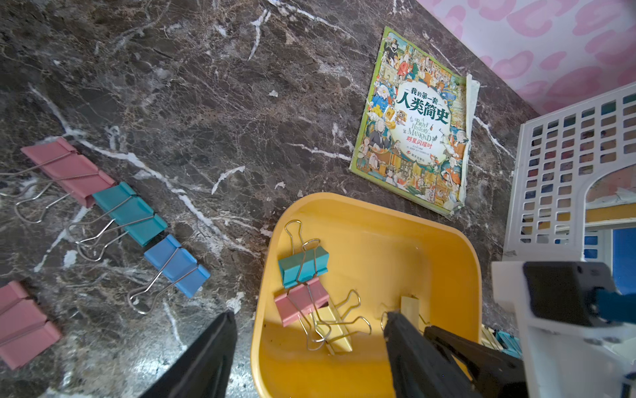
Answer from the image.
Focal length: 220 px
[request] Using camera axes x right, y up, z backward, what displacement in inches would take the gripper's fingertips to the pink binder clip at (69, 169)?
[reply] (-7.4, 2.8, -3.1)
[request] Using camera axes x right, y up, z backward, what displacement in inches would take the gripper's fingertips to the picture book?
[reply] (5.9, 5.4, -9.0)
